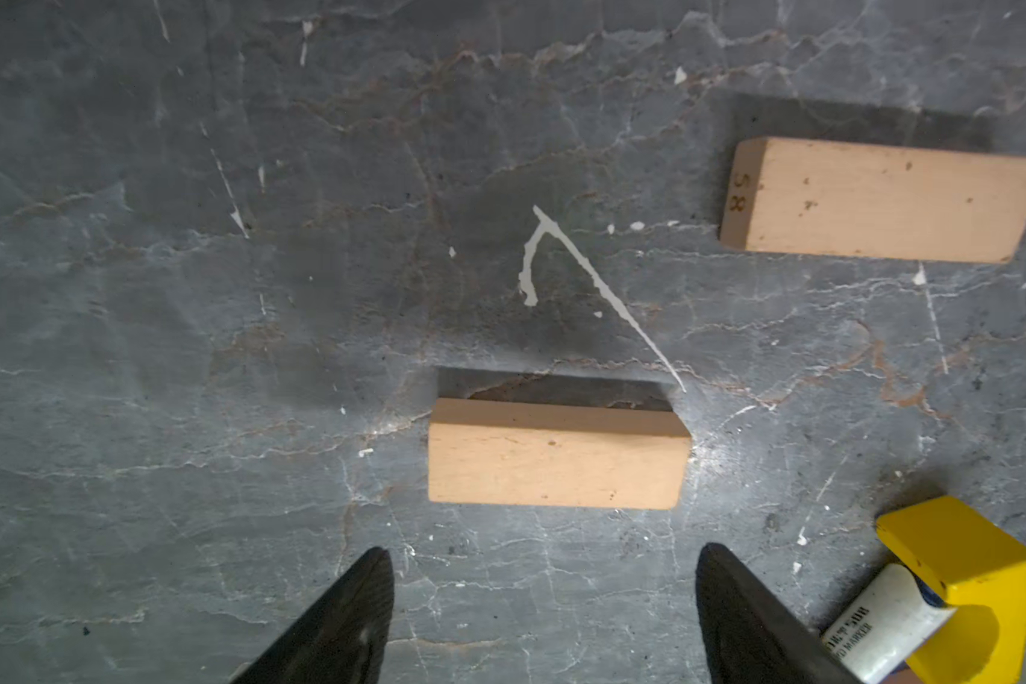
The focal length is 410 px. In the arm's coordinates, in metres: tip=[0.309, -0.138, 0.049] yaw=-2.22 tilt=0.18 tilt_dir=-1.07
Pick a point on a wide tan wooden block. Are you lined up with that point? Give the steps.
Wide tan wooden block: pixel (513, 453)
Where the gripper would land: (535, 500)
Gap right in the picture ≈ -0.006 m
Gap up in the picture ≈ 0.015 m
Picture right, in the arm's axes = (cos(yaw), sin(yaw)) = (cos(-2.22), sin(-2.22)) = (-0.605, -0.797)
Picture up, in the arm's axes = (-sin(yaw), cos(yaw)) = (0.797, -0.605)
Move = gap right * picture right + gap up * picture up = -0.006 * (-0.605, -0.797) + 0.015 * (0.797, -0.605) = (0.016, -0.004) m
Target = tip + move = (0.309, -0.138) + (0.016, -0.004) = (0.325, -0.142) m
Length of the move = sqrt(0.016^2 + (-0.004)^2) = 0.016 m
Lined up (within 0.02 m)? 0.016 < 0.02, so yes
